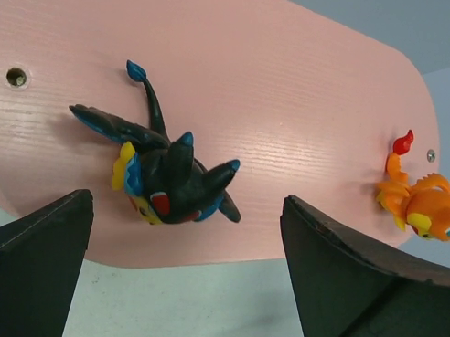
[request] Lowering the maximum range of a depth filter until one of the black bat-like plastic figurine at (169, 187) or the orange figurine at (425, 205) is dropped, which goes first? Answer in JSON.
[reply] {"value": "the orange figurine"}
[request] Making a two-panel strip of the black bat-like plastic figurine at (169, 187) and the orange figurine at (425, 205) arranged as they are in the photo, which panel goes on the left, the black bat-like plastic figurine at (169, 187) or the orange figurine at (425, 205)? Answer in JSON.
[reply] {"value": "the black bat-like plastic figurine"}
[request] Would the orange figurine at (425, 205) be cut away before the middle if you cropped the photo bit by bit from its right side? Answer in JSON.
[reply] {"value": "yes"}
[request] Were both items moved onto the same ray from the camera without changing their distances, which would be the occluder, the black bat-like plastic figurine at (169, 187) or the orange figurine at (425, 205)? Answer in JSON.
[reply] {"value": "the black bat-like plastic figurine"}
